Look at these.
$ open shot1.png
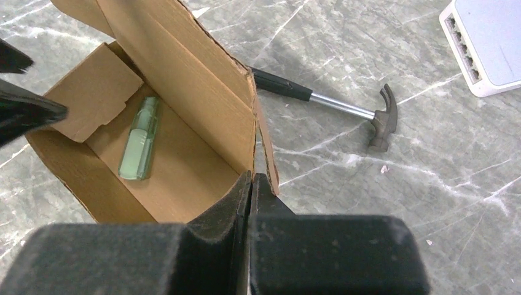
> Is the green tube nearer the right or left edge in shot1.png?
left
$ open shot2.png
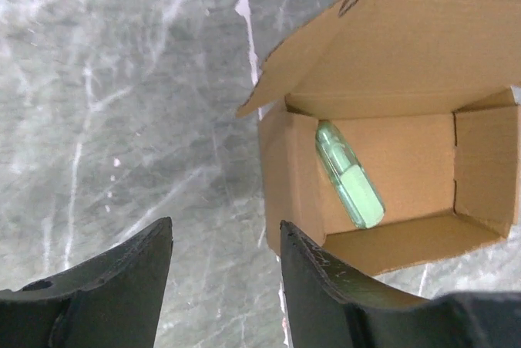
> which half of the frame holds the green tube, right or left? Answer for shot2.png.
right
